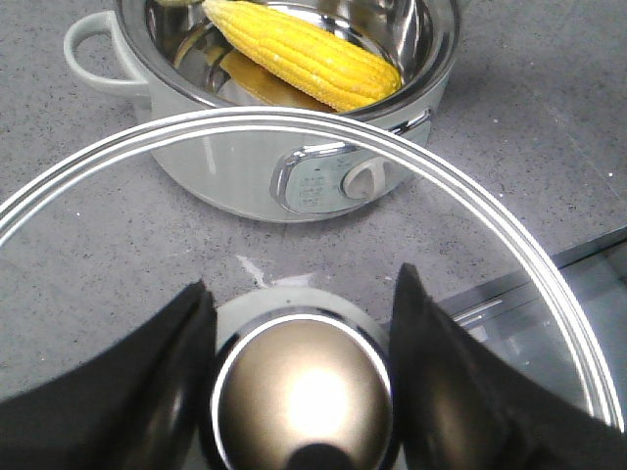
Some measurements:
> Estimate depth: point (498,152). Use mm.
460 millimeters
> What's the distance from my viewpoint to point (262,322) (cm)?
10.4 centimeters
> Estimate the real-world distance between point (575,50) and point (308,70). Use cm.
35.4 centimeters
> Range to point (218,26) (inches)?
16.1 inches
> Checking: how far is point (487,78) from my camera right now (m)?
0.511 meters
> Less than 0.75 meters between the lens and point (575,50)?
yes
